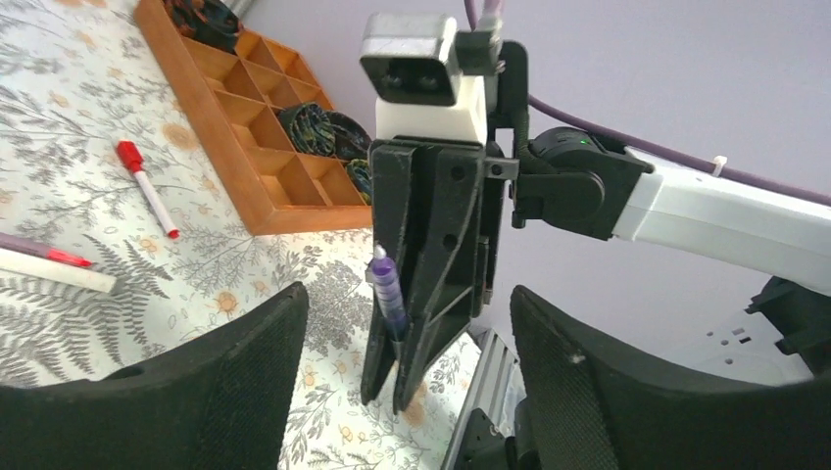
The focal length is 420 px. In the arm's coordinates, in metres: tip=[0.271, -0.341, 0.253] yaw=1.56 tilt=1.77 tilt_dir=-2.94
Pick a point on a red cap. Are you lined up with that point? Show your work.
Red cap: at (125, 149)
Where the gripper would land if it went straight down: below the picture
Error right in the picture ≈ -0.157 m
Error up in the picture ≈ 0.252 m
Picture right, in the arm's axes = (cos(yaw), sin(yaw)) = (cos(1.56), sin(1.56)) = (0.011, 1.000)
Picture up, in the arm's axes = (-sin(yaw), cos(yaw)) = (-1.000, 0.011)
Move = error right × picture right + error up × picture up = -0.157 × (0.011, 1.000) + 0.252 × (-1.000, 0.011) = (-0.254, -0.154) m
Goal = tip + move = (0.271, -0.341) + (-0.254, -0.154) = (0.017, -0.495) m
Length of the move = √((-0.254)² + (-0.154)²) = 0.297 m
Lined up (within 0.02 m)? 0.297 ≥ 0.02, so no
